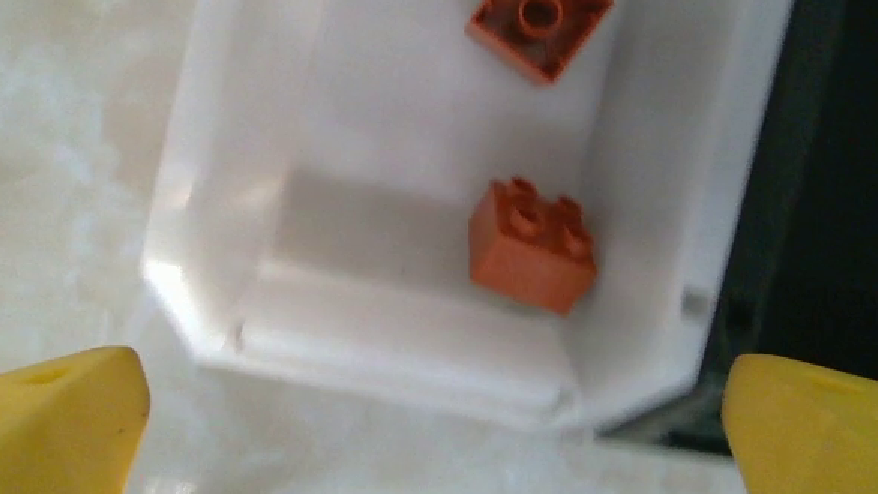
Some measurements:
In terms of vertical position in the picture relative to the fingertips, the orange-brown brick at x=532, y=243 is further up.
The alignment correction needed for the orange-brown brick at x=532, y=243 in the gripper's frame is 2.7 centimeters right and 2.0 centimeters down.
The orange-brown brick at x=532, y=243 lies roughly 7.9 centimeters from the fingertips.
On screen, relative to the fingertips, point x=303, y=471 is lower.
